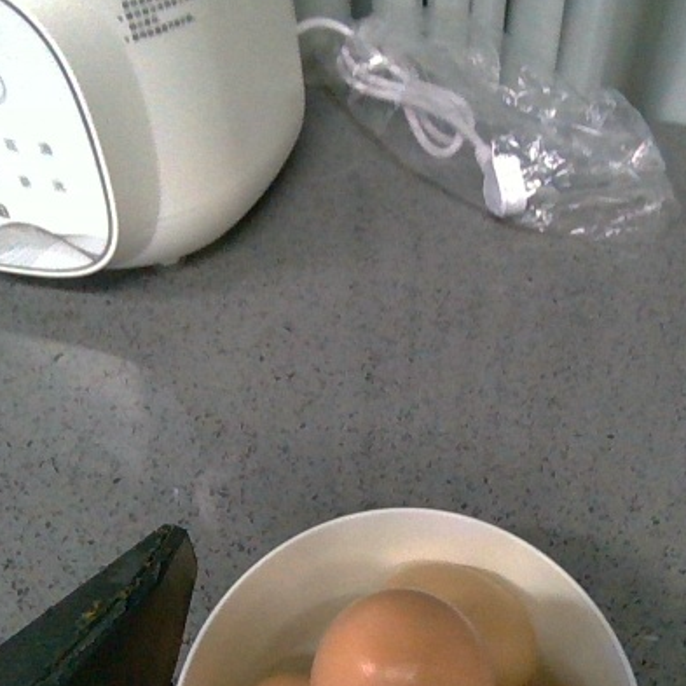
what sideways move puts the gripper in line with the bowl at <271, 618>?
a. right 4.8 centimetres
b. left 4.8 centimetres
b
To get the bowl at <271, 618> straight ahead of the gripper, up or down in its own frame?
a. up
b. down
b
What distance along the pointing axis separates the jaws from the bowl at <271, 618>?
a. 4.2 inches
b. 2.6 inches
b
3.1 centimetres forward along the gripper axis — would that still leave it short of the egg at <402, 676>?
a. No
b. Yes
a
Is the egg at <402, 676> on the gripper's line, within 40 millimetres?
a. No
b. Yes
a
